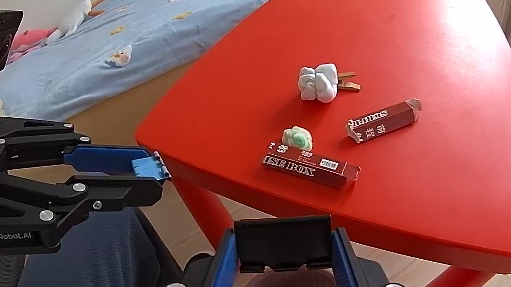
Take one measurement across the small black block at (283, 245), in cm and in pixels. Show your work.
True size ≈ 2.3 cm
Endpoints: (282, 218), (284, 270)
Size in pixels = sqrt((284 - 282)^2 + (270 - 218)^2) = 52 px
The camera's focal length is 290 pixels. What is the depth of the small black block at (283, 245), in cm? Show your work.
Depth = focal length * true size / size in pixels = 290 * 2.3 / 52 = 12.8 cm
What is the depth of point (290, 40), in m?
0.463
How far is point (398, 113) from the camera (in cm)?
29.8
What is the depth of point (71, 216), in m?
0.108
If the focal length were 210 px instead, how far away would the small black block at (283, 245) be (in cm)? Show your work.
Depth = focal length * true size / size in pixels = 210 * 2.3 / 52 = 9.3 cm
